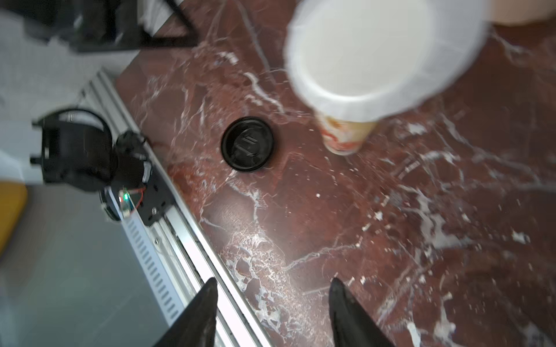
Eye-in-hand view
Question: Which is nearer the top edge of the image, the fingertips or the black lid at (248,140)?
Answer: The black lid at (248,140).

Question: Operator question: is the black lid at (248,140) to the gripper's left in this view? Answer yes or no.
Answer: Yes.

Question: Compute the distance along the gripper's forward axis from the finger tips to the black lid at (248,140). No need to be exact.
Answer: 26cm.

